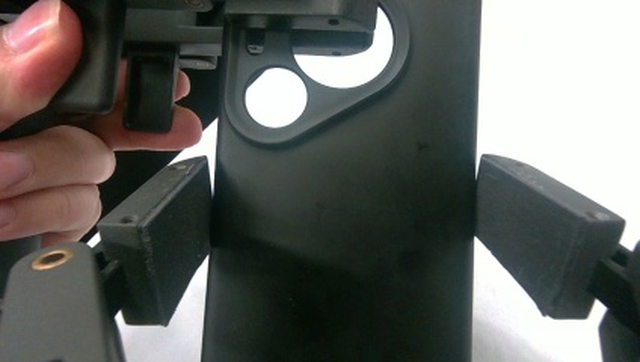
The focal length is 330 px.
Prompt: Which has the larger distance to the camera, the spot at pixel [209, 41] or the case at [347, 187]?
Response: the spot at pixel [209, 41]

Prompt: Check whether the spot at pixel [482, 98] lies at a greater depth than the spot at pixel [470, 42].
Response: yes

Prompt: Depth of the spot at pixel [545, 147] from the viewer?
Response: 177 millimeters

